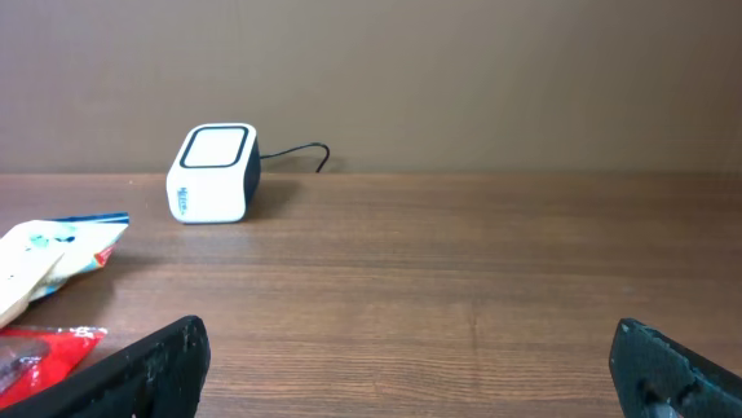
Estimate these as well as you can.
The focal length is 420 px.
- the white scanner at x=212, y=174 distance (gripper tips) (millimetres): 450
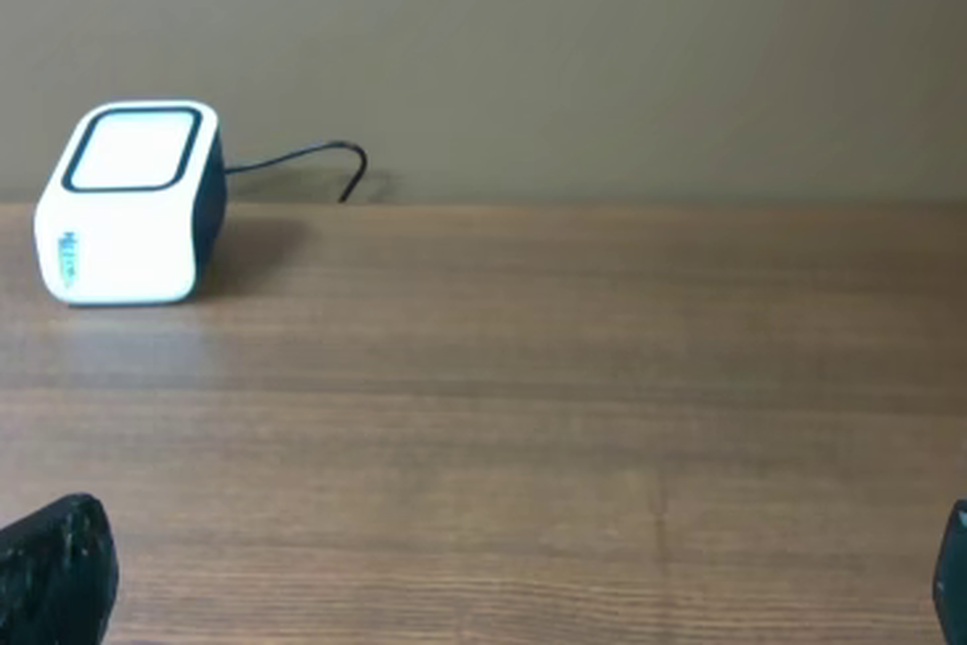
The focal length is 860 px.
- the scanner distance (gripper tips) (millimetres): 449
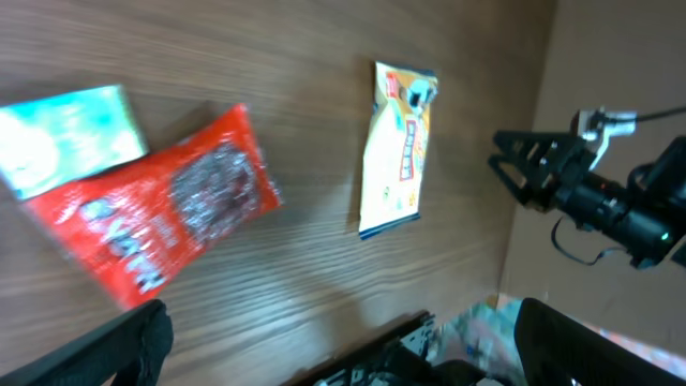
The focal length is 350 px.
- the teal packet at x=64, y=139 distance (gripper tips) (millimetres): 224
